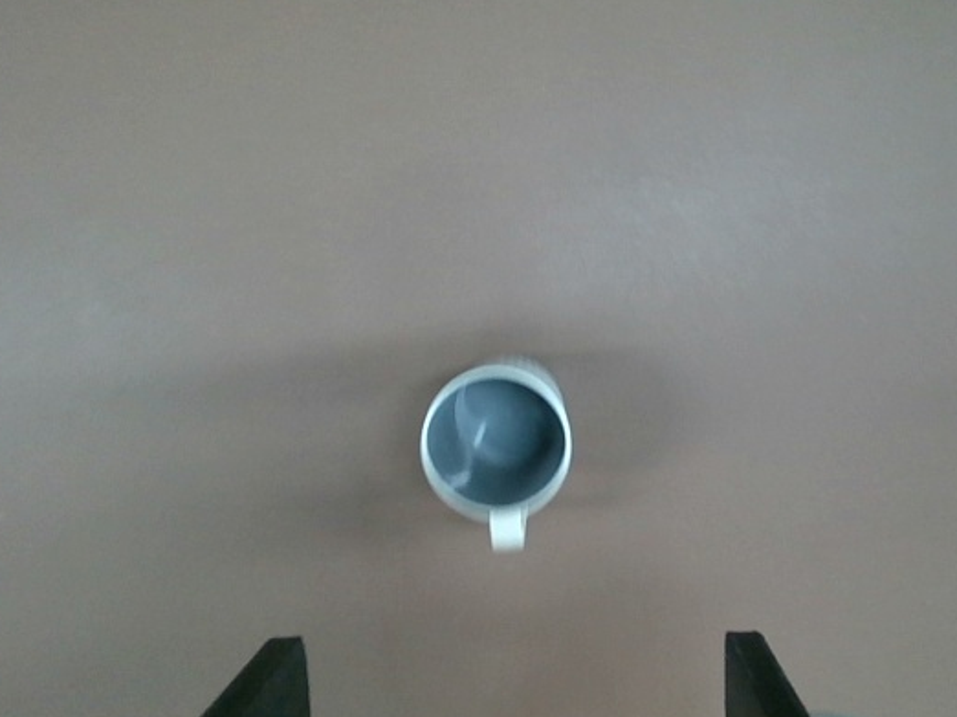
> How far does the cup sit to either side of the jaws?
left 3.2 cm
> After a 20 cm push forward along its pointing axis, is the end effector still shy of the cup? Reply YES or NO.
YES
